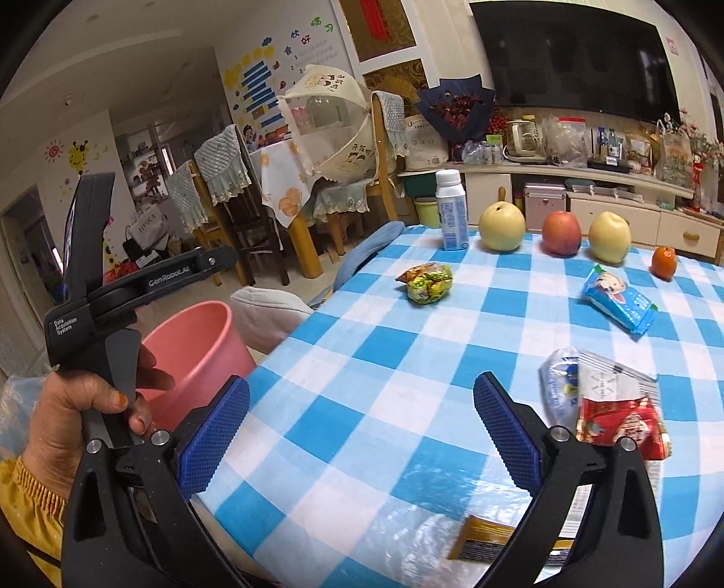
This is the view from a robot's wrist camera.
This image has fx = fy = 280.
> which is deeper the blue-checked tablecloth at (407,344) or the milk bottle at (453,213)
milk bottle
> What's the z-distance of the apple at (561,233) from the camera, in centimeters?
34.1
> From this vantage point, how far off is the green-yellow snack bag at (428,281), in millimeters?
338
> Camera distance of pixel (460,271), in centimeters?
39.7
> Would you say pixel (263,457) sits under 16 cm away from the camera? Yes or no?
No.
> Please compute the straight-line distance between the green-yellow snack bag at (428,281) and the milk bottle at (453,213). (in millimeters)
159
